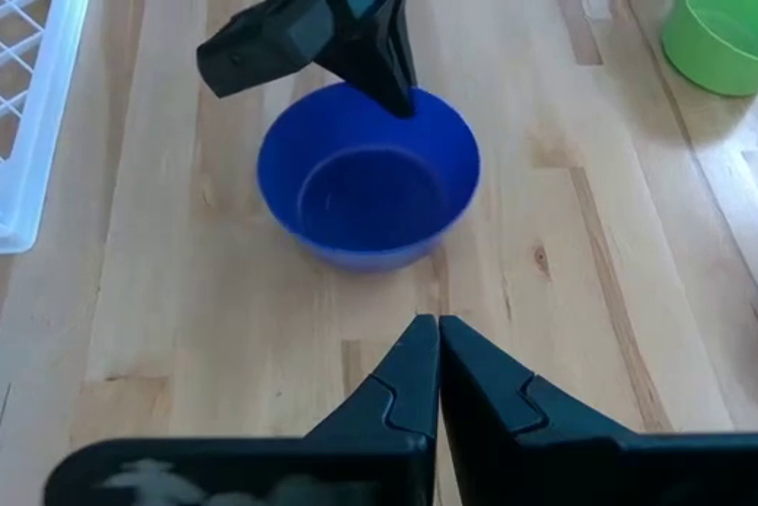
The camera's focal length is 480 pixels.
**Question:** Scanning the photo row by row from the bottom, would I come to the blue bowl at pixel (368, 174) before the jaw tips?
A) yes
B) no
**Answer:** B

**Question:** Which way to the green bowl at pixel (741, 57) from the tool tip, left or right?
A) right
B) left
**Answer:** A

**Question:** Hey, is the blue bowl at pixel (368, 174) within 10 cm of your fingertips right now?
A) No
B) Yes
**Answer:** A

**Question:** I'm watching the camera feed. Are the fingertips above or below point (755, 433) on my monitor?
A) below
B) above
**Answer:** B

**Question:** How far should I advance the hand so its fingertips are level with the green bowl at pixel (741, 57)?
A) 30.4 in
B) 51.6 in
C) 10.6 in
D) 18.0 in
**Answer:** C

